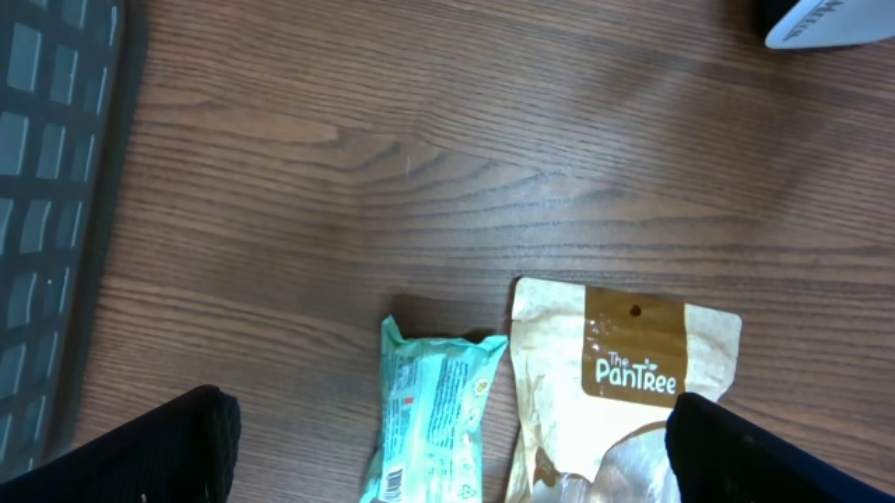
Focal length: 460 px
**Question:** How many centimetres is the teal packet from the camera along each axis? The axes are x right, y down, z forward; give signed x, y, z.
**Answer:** -0.7, 7.4, 26.8

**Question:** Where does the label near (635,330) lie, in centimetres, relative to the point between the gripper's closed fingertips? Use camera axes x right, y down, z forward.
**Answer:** 11.6, 1.4, 18.5

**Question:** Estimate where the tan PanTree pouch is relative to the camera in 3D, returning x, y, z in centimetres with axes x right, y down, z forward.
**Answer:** 9.9, 5.9, 27.4

